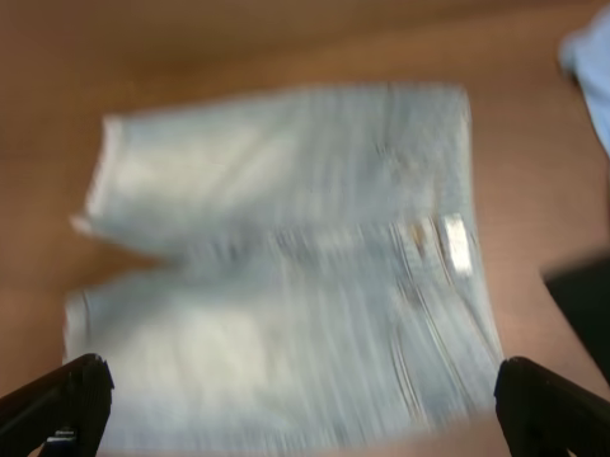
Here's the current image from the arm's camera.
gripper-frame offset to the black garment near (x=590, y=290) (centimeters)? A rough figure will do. 27 centimetres right / 14 centimetres down / 26 centimetres forward
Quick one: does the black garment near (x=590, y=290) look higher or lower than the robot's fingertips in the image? higher
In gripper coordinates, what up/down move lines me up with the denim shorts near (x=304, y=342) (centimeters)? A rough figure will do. 24 centimetres down
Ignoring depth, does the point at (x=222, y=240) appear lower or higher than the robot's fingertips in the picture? higher
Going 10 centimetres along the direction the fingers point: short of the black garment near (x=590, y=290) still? yes
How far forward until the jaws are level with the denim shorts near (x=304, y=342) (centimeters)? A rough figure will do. 30 centimetres
